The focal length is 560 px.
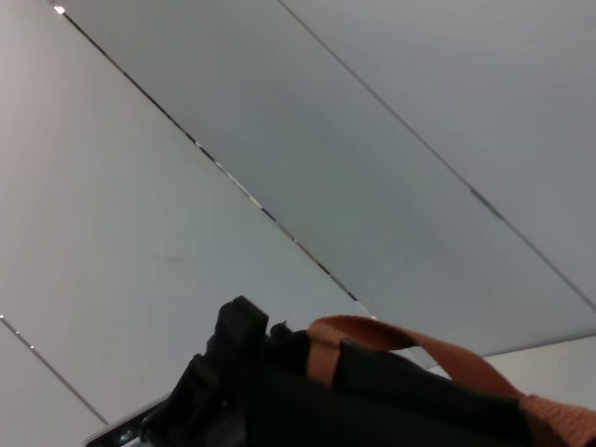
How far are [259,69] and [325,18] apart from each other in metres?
0.150

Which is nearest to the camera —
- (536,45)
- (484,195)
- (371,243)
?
(536,45)

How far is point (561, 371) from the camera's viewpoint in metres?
0.643

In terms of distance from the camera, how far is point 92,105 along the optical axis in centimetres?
93.7

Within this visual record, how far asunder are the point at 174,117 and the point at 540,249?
615 mm

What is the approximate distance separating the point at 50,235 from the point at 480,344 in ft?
2.138

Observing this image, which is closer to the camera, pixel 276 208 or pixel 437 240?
pixel 437 240

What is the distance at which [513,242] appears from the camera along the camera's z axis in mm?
628

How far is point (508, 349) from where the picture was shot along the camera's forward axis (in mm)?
767

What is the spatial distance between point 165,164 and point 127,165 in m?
0.060

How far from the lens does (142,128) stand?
0.948 meters

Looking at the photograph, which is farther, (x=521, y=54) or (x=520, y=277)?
(x=520, y=277)

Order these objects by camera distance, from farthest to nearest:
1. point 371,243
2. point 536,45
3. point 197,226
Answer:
1. point 197,226
2. point 371,243
3. point 536,45

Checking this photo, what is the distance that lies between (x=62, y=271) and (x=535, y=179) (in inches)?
26.11

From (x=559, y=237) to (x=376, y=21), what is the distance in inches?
11.27

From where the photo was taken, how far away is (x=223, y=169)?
0.953m

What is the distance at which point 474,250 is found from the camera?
67.7 centimetres

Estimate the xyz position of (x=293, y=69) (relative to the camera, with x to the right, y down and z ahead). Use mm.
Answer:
(-13, -186, 676)

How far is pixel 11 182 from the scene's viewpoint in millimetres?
867

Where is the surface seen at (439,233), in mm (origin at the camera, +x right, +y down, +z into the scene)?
(166, 10, 697)

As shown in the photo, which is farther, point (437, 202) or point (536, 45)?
point (437, 202)

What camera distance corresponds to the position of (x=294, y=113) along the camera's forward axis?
0.728m

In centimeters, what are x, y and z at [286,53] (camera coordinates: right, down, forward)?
(-2.1, -20.2, 66.6)
